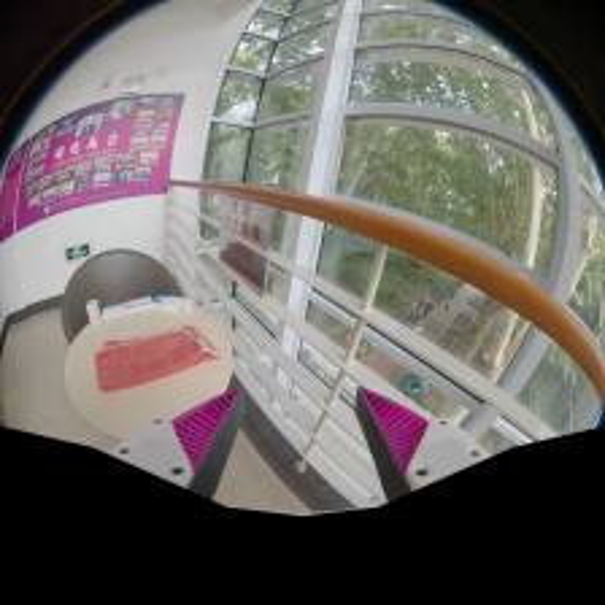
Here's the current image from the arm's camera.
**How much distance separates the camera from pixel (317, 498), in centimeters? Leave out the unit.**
77.5

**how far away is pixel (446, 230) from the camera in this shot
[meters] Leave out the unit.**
1.153

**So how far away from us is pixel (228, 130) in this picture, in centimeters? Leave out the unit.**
212.6

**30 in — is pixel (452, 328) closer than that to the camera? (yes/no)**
no

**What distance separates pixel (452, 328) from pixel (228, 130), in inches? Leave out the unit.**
115.9

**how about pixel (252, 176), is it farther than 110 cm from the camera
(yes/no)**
yes

